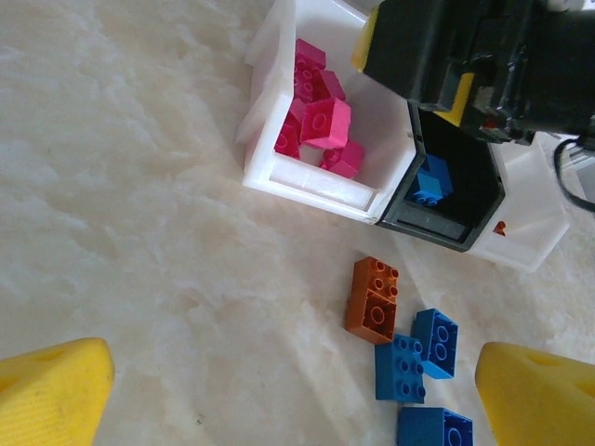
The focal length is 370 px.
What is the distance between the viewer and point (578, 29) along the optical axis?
16.1 centimetres

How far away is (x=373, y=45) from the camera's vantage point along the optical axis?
0.194 meters

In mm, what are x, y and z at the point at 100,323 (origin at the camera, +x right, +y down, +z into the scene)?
(-104, 54, 199)

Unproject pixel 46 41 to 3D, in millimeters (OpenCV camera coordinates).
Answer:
(-165, -125, 244)

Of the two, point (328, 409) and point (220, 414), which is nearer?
point (220, 414)

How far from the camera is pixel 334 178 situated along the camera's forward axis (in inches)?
10.81

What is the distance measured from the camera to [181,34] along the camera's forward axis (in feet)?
1.018

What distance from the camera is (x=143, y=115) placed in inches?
10.30

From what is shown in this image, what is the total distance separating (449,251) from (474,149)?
0.360 ft

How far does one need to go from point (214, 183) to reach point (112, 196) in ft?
0.234

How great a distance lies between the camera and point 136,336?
206 mm

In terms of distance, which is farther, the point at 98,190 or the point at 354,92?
the point at 354,92

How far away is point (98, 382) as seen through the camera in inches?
3.48

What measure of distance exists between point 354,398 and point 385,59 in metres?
0.225

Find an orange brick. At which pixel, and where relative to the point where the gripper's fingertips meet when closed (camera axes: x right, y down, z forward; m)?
[374, 295], offset (0.063, 0.020, 0.188)

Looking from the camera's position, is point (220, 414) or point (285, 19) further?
point (285, 19)

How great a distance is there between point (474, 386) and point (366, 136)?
25.1cm

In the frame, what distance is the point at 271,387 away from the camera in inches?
9.28
